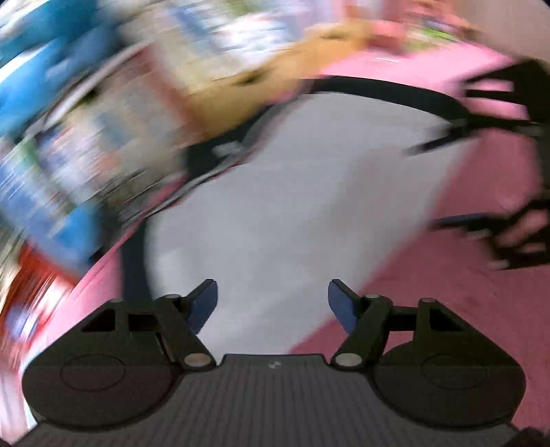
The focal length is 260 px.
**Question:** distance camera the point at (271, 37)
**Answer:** 393 mm

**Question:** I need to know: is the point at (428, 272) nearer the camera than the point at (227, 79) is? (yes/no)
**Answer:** Yes

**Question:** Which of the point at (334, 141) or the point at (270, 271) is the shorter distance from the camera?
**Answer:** The point at (270, 271)

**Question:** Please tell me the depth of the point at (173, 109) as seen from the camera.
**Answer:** 383 mm

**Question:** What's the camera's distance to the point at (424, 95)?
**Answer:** 272 mm

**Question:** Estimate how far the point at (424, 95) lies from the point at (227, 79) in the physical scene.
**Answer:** 341 mm

